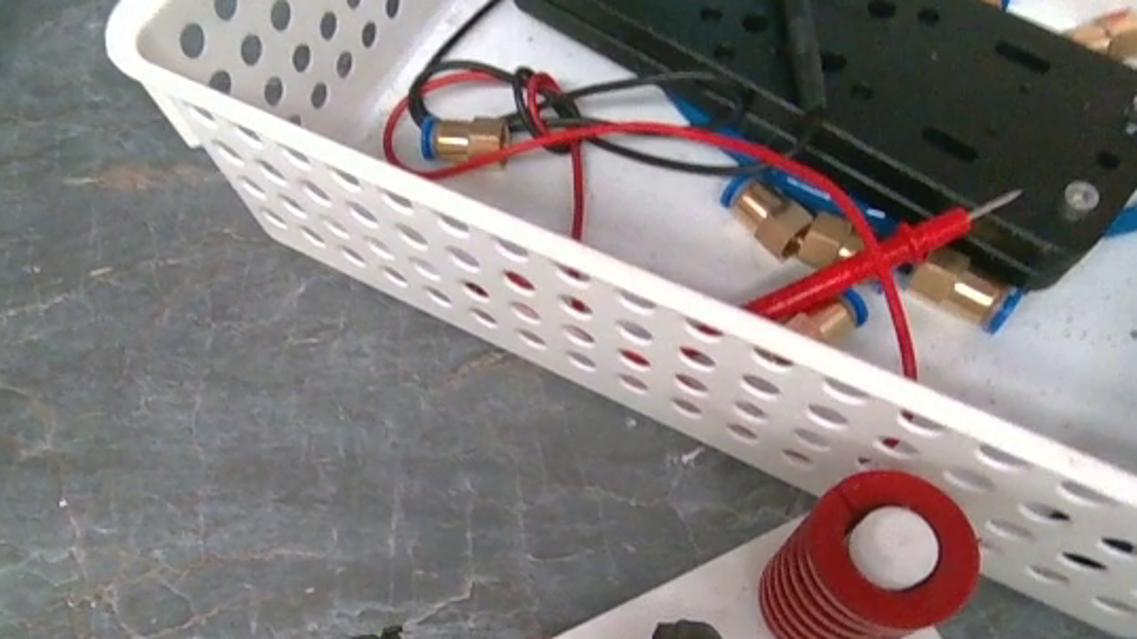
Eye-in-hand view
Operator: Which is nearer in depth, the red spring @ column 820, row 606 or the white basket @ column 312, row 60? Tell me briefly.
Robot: The red spring is closest.
